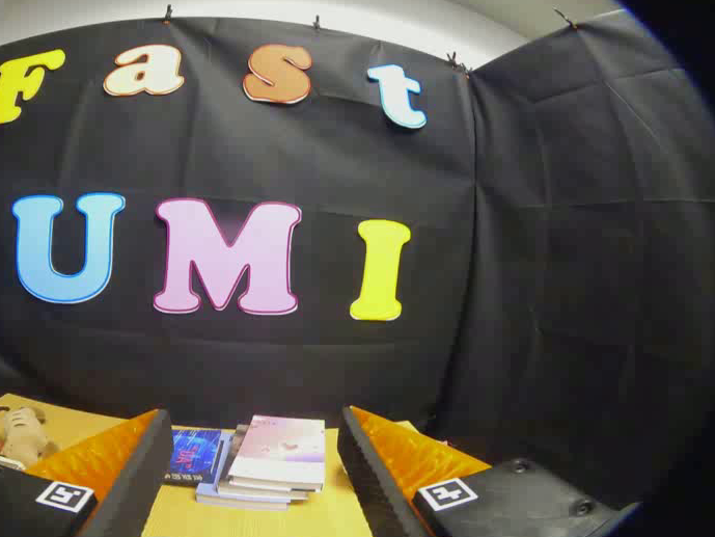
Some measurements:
Check if the dark blue book located at (196,456) is closer to camera than pixel (46,303). Answer yes or no.
Answer:
Yes
From the camera's point of view, how much farther is pixel (527,214) than pixel (249,372), in inches? Roughly is fine. Just the number.
Answer:
8
Estimate the camera's range to the small plush toy located at (26,433). Give it in inches. Roughly is fine. Just the number.
Answer:
14
Tell me the distance from the camera to pixel (75,334). Give it in inches. Roughly is fine. Just the number.
Answer:
26
Of pixel (471,288) and pixel (155,117), which one is farther from the camera?
Answer:
pixel (471,288)
